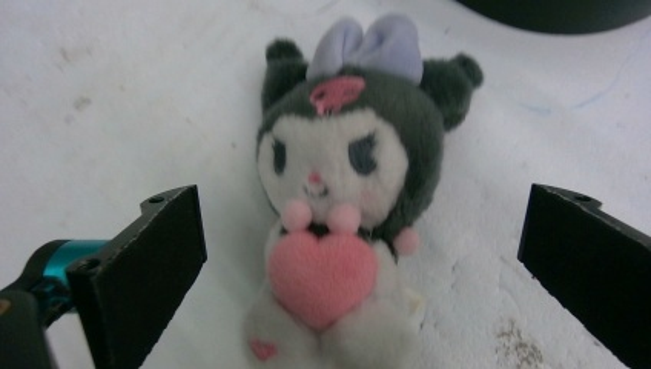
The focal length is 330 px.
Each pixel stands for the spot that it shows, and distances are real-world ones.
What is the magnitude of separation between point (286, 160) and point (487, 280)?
9.3cm

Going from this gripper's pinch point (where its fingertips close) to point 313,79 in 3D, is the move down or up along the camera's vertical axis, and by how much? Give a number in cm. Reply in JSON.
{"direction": "up", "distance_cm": 4.5}

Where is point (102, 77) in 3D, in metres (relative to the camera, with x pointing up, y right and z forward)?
(0.055, -0.114, 0.170)

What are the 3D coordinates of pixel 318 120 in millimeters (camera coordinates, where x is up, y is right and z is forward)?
(19, -2, 99)

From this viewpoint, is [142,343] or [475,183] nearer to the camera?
[142,343]

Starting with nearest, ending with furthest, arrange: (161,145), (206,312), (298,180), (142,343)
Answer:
(142,343), (298,180), (206,312), (161,145)

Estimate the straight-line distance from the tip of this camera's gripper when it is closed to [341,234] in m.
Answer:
0.022

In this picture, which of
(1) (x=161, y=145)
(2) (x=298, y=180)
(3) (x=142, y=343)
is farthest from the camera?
(1) (x=161, y=145)

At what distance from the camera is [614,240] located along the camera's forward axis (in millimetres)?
65

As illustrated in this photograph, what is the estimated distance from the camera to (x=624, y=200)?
0.449 feet

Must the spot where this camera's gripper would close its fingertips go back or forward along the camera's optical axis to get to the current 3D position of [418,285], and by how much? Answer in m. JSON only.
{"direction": "forward", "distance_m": 0.020}

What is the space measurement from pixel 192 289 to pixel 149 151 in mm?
68

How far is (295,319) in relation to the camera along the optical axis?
87 mm

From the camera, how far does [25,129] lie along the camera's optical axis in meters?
0.164

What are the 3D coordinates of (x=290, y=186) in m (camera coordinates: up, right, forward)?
(0.000, -0.010, 0.102)

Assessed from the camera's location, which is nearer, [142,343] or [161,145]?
[142,343]

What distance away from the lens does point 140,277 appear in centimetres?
6.6

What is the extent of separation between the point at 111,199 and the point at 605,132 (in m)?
0.223

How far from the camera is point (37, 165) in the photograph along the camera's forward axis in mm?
158

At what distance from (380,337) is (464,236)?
0.072m

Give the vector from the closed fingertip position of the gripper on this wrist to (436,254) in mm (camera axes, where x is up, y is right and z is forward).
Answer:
(-20, 37, 23)

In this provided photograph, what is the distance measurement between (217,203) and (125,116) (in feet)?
0.222

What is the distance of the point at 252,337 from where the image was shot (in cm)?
8.7

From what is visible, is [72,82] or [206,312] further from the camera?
[72,82]

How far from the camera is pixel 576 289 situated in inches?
2.92

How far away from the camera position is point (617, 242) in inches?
2.54

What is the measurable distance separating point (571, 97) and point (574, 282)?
11.3 cm
